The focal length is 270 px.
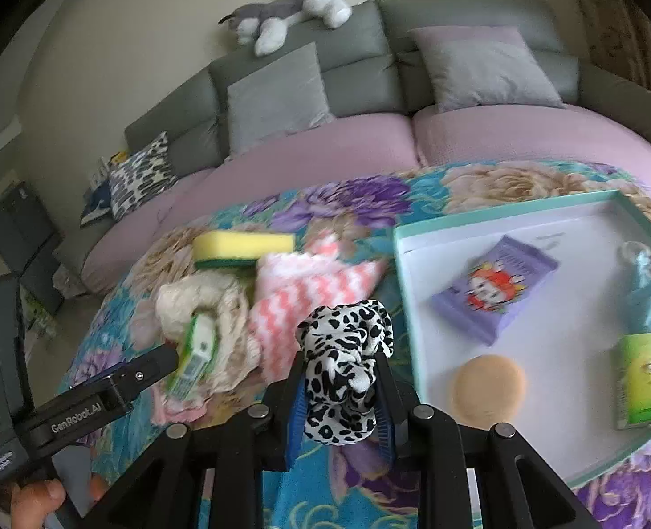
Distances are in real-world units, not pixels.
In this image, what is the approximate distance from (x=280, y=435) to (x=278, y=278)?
16.8 cm

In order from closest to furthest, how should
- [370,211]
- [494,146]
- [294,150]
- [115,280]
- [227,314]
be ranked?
[227,314]
[370,211]
[494,146]
[294,150]
[115,280]

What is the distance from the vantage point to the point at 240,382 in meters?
0.21

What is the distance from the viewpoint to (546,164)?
30.0cm

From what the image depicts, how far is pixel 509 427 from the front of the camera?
2.23 inches

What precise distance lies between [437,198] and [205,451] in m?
0.33

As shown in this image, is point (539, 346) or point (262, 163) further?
point (262, 163)

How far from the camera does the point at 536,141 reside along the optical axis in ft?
1.20

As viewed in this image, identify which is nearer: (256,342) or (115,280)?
(256,342)

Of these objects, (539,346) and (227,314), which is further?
(227,314)

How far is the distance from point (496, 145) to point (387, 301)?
0.40 metres

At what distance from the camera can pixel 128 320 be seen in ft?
1.14

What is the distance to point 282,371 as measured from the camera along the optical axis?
0.19 m

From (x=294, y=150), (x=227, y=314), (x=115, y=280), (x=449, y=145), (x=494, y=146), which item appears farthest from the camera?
(x=115, y=280)

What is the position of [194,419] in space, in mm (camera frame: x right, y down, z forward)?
(-115, 130, 188)

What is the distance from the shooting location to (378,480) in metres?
0.13

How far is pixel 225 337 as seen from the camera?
195mm

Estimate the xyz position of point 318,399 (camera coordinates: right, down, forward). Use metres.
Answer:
(-0.003, 0.050, 0.094)

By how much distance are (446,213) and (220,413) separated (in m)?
0.31

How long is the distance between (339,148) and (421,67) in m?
0.54

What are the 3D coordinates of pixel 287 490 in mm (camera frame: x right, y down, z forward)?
(-27, 149, 136)

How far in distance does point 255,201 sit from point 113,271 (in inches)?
31.90

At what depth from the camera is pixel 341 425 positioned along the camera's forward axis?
10.0cm
